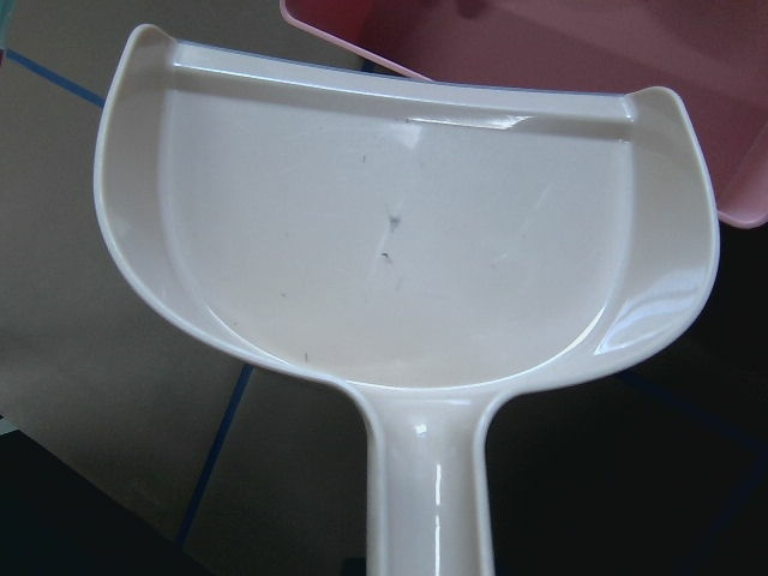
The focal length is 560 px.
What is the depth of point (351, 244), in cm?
22.8
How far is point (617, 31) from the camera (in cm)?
38.3
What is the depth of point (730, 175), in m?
0.372
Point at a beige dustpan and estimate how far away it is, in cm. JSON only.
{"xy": [396, 253], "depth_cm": 22.8}
